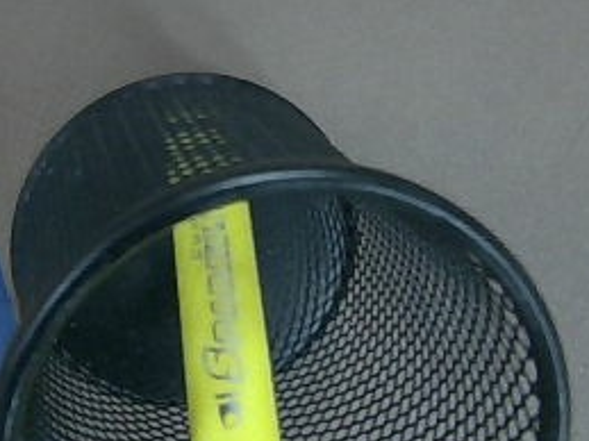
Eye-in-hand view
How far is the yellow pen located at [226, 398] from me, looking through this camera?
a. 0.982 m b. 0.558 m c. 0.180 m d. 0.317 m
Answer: c.
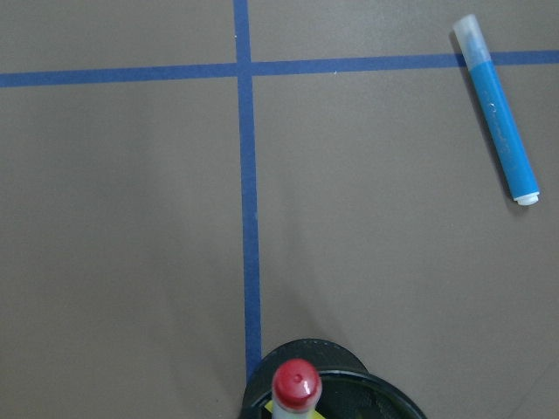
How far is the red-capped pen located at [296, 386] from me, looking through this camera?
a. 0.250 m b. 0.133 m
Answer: b.
